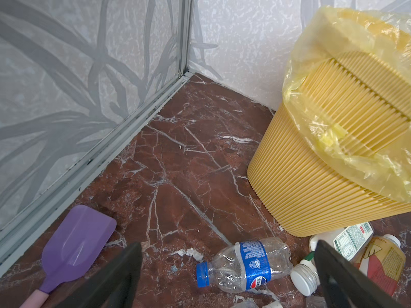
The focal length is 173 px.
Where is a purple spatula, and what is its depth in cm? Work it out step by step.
Pixel: (78, 239)
Edges: (44, 247), (84, 275)
Apparent span = sqrt((84 - 44)**2 + (275 - 247)**2) = 49 px
Physical span ~ 6.7 cm
Distance = focal length * physical span / apparent span = 173 * 6.7 / 49 = 23.7 cm
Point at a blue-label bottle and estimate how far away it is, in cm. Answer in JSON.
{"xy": [249, 262], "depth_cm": 27.1}
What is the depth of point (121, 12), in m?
0.330
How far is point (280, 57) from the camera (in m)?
0.506
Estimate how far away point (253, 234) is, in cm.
34.3
